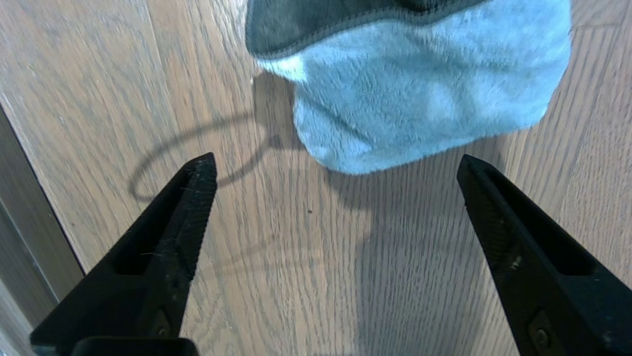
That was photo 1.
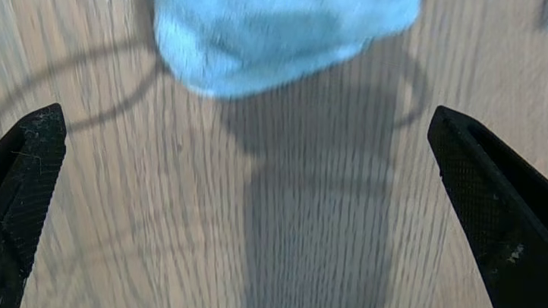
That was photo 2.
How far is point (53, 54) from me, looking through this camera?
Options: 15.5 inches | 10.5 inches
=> 10.5 inches
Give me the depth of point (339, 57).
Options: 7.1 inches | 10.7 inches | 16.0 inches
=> 10.7 inches
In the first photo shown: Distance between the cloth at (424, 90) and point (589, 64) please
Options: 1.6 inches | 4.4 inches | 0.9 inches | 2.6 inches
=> 4.4 inches
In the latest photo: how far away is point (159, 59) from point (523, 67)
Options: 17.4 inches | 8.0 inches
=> 8.0 inches
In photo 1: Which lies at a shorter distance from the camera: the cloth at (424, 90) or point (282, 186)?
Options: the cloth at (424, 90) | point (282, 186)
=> the cloth at (424, 90)
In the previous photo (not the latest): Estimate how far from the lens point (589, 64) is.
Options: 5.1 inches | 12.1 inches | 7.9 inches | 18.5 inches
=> 7.9 inches
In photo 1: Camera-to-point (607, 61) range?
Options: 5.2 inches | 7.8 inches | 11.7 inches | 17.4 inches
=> 7.8 inches
